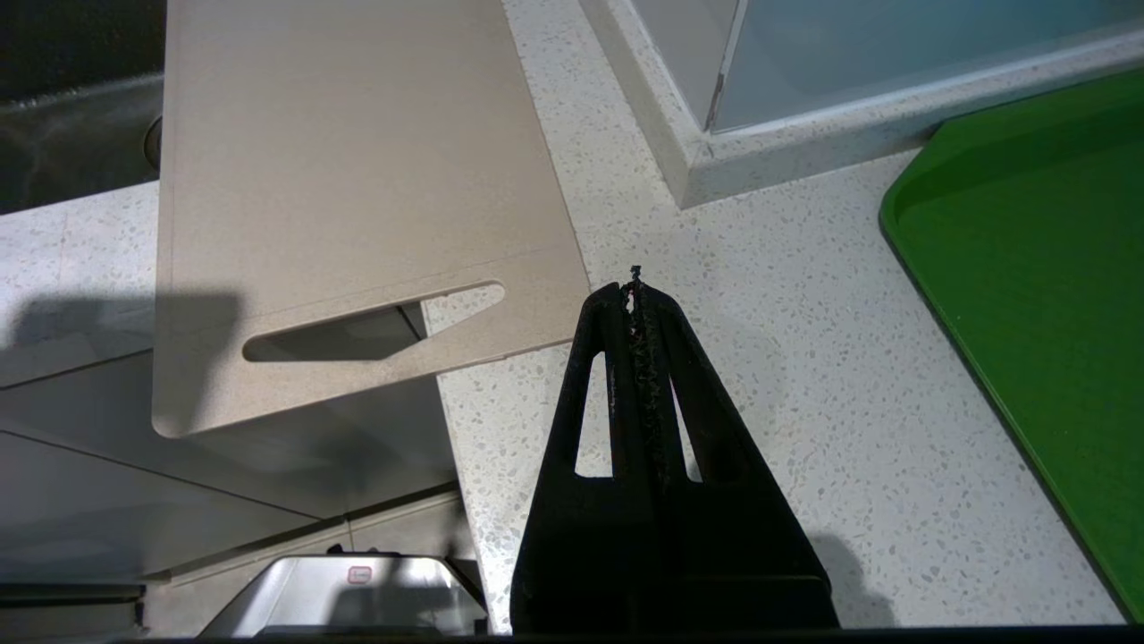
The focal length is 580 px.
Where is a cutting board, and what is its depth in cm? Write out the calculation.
Position in the image: (359, 189)
Endpoints: (160, 218), (567, 218)
Span in the image = 567 - 160 = 407 px
Physical span: about 24.9 cm
Depth = focal length * physical span / span in the image = 580 * 24.9 / 407 = 35.5 cm
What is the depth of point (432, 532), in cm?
104.8
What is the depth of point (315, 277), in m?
0.333
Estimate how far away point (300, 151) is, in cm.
37.2
